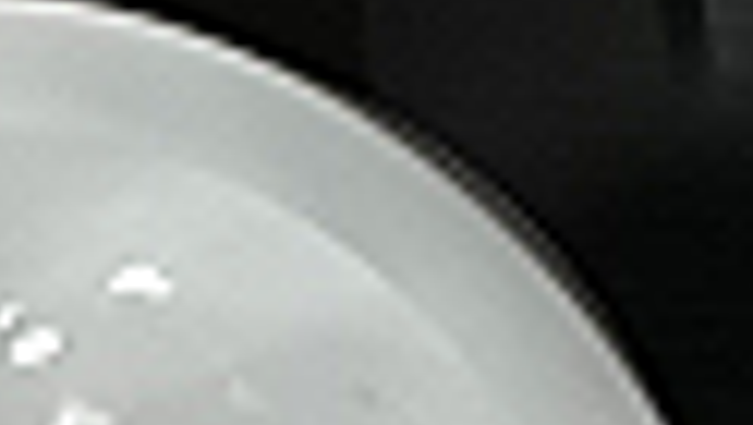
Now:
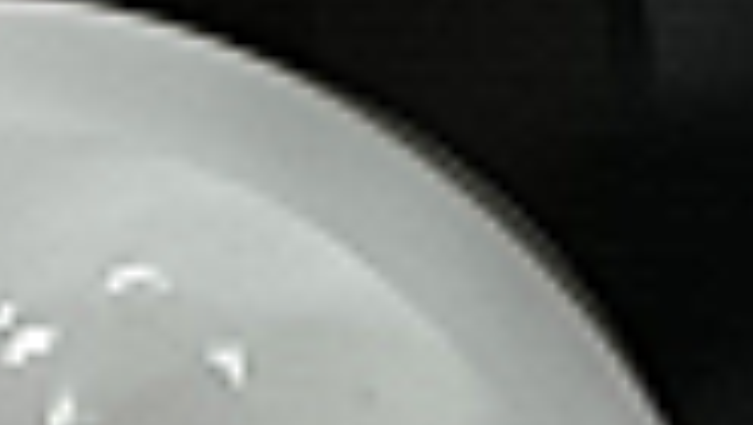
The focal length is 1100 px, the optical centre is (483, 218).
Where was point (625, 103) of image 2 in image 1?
[681, 103]
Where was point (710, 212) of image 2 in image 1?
out of view
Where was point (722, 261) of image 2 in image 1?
out of view
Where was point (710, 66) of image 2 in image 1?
out of view
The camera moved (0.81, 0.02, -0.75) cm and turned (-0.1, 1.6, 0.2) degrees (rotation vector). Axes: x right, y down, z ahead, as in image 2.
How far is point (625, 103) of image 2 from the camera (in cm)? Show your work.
In image 1: (681, 103)
Lens distortion: small
Corrected for the turn = (681, 103) rotated by (0.1, -1.6, -0.2) degrees = (649, 101)
Parallax in x = 649 - 625 = 24 px
Pixels from centre = 649 - 483 = 166 px
Depth = (focal length * move right - pixels from centre * move ahead) / parallax = (1100 * 0.81 - 166 * (-0.75)) / 24 = (891 - (-124.5)) / 24 = 1015.5 / 24 = 42.3 cm
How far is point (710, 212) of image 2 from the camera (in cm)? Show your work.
In image 1: out of view, so can't triangulate
Depth: about 40.6 cm
